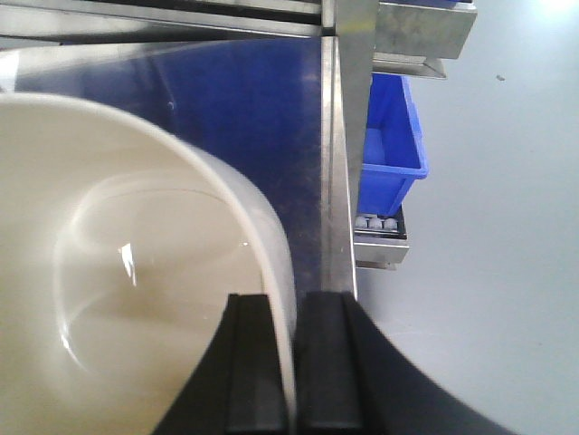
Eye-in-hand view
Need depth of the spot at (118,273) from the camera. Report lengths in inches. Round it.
7in.
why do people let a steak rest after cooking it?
so it keeps its juices
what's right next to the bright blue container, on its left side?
a shiny metal bar
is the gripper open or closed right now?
it's mostly closed, with its black fingers close together around the rim of the pale round thing.
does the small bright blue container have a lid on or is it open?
open, no lid
